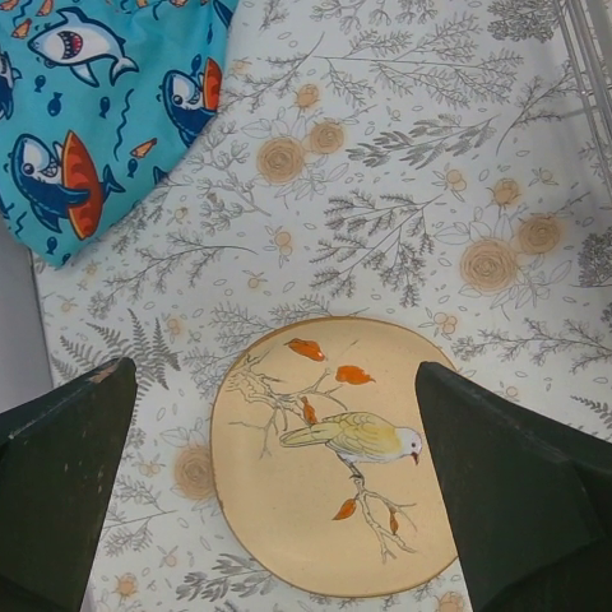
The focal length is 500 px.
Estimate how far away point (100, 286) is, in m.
0.44
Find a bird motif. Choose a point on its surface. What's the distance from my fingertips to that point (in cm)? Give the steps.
Where the fingertips would meet: pixel (274, 371), depth: about 14.9 cm
Bird motif: pixel (358, 436), depth: about 37.2 cm
Ahead = object depth - fingertip depth = 37.2 - 14.9 = 22.3 cm
Right of the fingertips: about 6.1 cm
Down from the fingertips: about 7.6 cm
Total distance = sqrt(ahead^2 + right^2 + down^2) = sqrt(22.3^2 + 6.1^2 + 7.6^2) = 24.3 cm
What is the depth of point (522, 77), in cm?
36.8
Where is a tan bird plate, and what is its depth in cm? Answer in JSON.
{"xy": [328, 487], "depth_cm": 37.5}
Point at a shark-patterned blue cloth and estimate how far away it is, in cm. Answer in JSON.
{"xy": [98, 89], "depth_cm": 38.4}
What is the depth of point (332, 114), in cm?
40.0
